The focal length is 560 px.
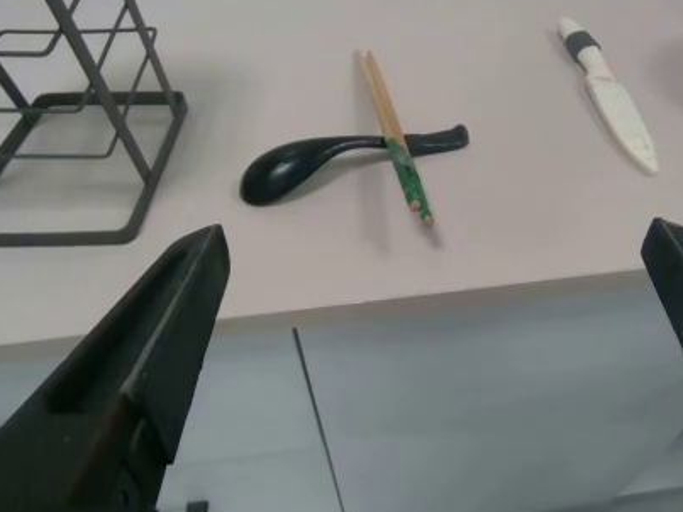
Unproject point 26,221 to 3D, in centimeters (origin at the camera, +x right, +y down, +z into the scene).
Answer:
(-18.6, -2.0, 34.7)

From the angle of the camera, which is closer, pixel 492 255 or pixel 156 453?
pixel 156 453

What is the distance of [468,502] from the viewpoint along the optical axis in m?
0.700

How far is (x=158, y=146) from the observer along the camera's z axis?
0.384m

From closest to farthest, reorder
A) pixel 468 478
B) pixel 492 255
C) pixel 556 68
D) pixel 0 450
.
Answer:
pixel 0 450, pixel 492 255, pixel 556 68, pixel 468 478

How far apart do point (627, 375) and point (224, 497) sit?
39.3 cm

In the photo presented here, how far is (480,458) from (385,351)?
0.277m

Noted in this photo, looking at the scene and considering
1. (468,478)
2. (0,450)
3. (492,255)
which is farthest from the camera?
(468,478)

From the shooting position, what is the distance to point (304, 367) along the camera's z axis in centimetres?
35.9

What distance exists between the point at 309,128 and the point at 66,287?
0.600 feet

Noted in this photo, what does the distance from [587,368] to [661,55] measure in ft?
0.895

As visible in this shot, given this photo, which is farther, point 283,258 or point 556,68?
point 556,68

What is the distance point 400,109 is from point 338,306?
183mm

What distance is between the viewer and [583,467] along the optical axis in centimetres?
63.3

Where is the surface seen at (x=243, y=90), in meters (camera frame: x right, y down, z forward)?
(-0.074, -0.126, 0.432)

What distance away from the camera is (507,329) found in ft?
1.116

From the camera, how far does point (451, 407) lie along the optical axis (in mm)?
430

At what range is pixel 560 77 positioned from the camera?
42.5cm

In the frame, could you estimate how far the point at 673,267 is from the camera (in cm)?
11.0

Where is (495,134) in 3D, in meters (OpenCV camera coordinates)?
(0.107, -0.084, 0.376)

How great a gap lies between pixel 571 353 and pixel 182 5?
1.534 feet

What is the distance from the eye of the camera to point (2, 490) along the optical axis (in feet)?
0.232

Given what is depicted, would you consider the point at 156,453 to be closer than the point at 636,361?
Yes
